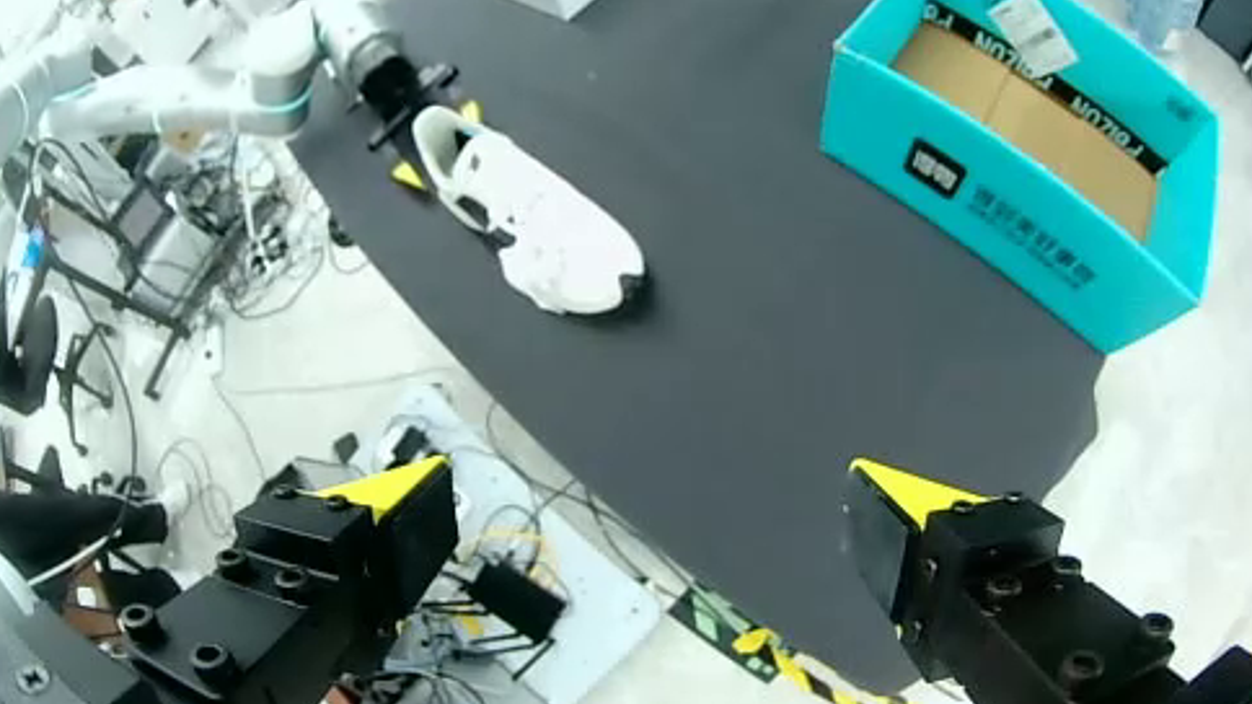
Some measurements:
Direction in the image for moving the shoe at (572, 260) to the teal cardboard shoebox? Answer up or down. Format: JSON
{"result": "up"}
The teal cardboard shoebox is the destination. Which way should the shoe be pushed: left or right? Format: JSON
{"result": "right"}
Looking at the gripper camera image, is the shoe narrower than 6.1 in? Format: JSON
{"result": true}
